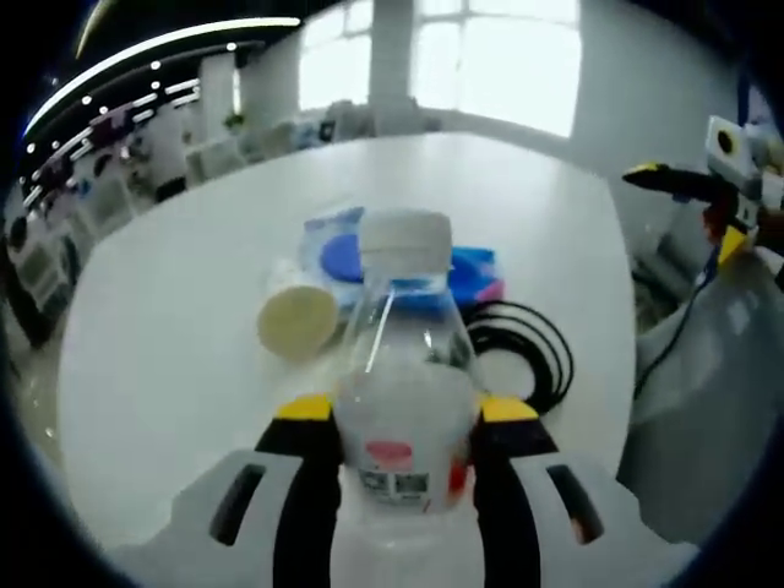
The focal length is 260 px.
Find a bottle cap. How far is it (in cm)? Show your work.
Pixel: (404, 241)
Edge pixels: (405, 210), (405, 277)
Apparent span = 277 - 210 = 67 px
True span: about 2.1 cm
Depth = focal length * true span / apparent span = 260 * 2.1 / 67 = 8.1 cm
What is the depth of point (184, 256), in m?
0.335
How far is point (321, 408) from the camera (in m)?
0.089
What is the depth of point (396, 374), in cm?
7.3
